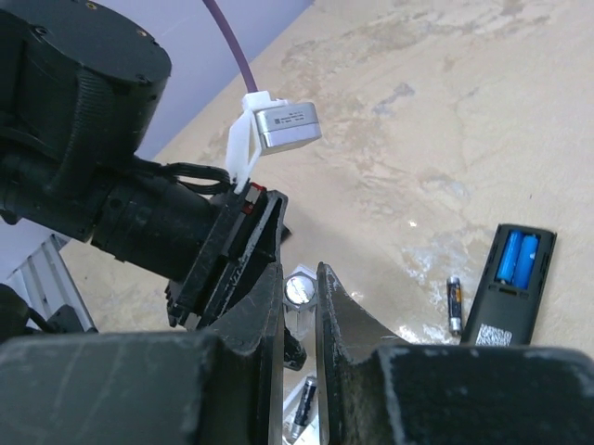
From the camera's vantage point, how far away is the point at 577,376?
0.032m

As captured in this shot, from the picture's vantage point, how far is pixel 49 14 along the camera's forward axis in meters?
0.140

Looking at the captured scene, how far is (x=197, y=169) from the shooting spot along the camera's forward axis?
20.8 cm

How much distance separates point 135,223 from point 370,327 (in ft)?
0.519

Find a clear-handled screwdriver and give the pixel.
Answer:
[300,293]

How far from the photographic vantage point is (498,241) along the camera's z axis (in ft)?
0.909

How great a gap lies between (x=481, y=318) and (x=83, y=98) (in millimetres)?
260

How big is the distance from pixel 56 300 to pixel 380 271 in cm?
45.4

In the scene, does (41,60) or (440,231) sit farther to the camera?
(440,231)

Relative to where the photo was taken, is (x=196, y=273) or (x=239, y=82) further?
(x=239, y=82)

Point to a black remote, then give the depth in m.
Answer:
[513, 277], 0.258 m

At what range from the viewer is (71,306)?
1.572ft

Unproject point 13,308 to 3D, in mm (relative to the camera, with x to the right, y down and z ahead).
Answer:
(-272, 75, 338)

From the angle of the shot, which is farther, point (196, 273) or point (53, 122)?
point (196, 273)

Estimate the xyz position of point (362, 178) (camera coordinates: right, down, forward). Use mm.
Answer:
(62, -53, 390)

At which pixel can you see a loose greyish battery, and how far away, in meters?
(453, 304), 0.267 meters

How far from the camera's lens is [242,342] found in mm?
73

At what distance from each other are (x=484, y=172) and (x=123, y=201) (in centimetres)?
29.5

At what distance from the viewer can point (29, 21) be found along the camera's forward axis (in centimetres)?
13.3

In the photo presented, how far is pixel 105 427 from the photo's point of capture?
0.029 m
